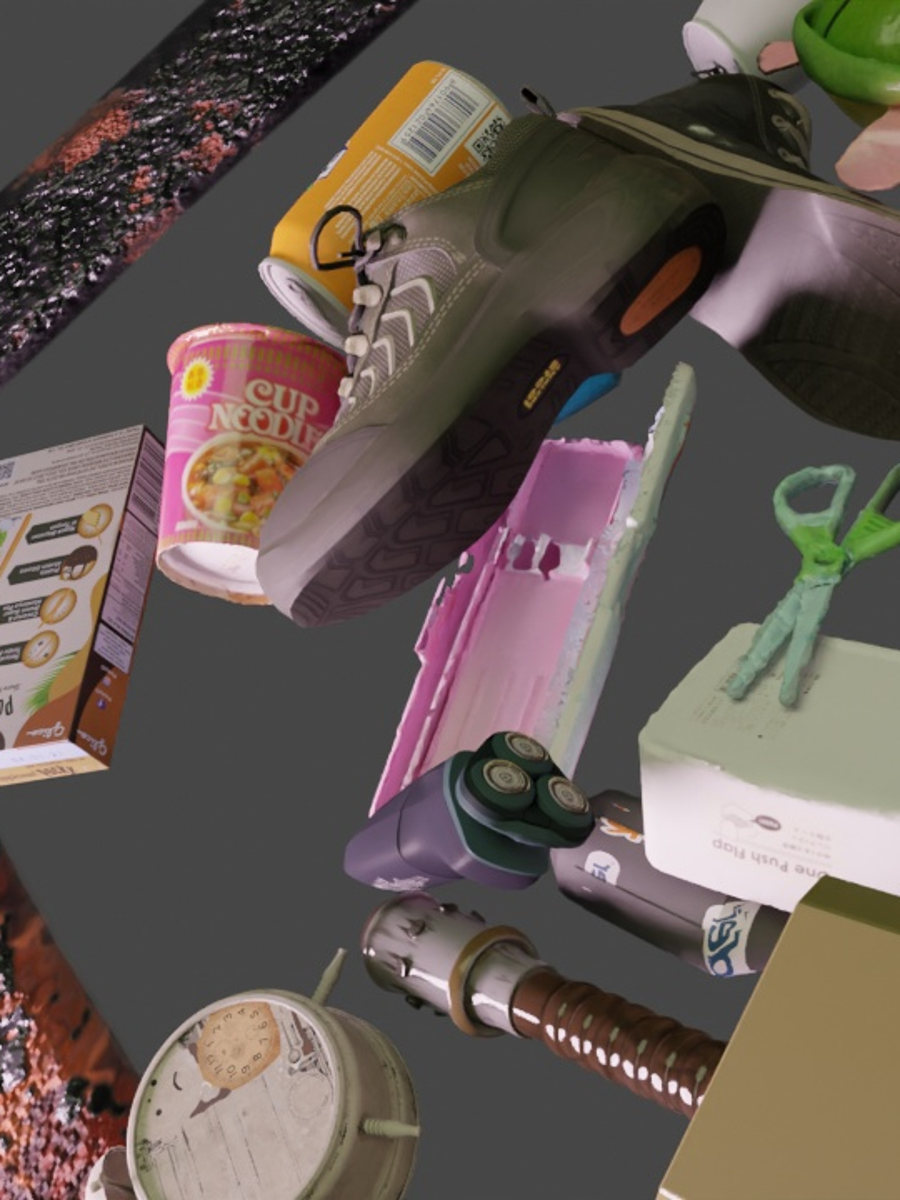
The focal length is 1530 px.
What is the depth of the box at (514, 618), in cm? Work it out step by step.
Edge pixels: (687, 365), (369, 814)
Physical size ≈ 22.4 cm
Size in the image = √((687 - 369)² + (814 - 365)²) = 550 px
Depth = focal length × physical size / size in the image = 1530 × 22.4 / 550 = 62.3 cm
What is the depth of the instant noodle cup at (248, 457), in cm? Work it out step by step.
Edge pixels: (263, 324), (210, 597)
Physical size ≈ 13.3 cm
Size in the image = √((263 - 210)² + (597 - 324)²) = 278 px
Depth = focal length × physical size / size in the image = 1530 × 13.3 / 278 = 73.2 cm
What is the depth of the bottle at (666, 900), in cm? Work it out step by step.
Edge pixels: (590, 800), (780, 935)
Physical size ≈ 8.4 cm
Size in the image = √((780 - 590)² + (935 - 800)²) = 233 px
Depth = focal length × physical size / size in the image = 1530 × 8.4 / 233 = 55.2 cm
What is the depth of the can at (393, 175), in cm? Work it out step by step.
Edge pixels: (475, 77), (290, 315)
Physical size ≈ 15.7 cm
Size in the image = √((475 - 290)² + (315 - 77)²) = 301 px
Depth = focal length × physical size / size in the image = 1530 × 15.7 / 301 = 79.8 cm
